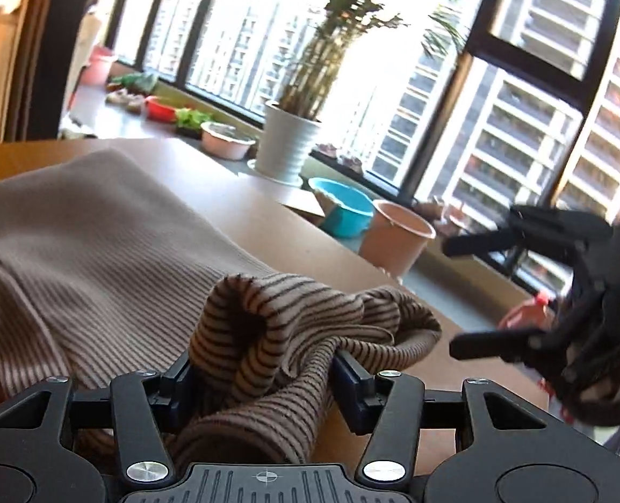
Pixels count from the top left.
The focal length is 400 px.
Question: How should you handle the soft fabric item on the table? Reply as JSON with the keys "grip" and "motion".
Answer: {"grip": "pinch a fold of the fabric gently but firmly", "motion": "lift and move slowly so the knit doesn't snag or stretch"}

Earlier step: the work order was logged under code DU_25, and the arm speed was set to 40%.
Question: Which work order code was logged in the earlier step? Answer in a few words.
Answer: DU_25

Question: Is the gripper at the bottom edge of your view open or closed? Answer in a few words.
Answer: Open, around bunched fabric

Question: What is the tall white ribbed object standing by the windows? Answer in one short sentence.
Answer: It is a planter holding a tall leafy plant.

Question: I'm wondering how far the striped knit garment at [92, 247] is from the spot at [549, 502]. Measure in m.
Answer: Approximately 0.23 m.

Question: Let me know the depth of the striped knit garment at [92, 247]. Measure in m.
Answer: Approximately 0.20 m.

